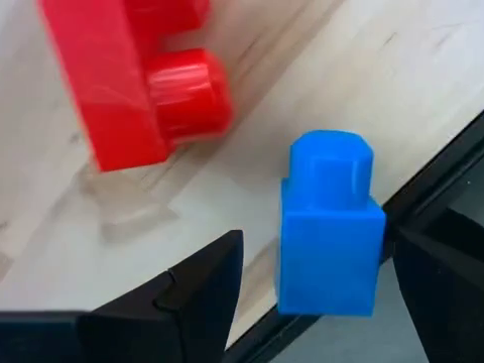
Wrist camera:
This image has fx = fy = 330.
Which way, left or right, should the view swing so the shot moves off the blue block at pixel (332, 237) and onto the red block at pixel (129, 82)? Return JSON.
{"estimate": "left"}
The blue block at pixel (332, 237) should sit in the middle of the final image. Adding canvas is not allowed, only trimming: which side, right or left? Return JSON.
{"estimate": "left"}
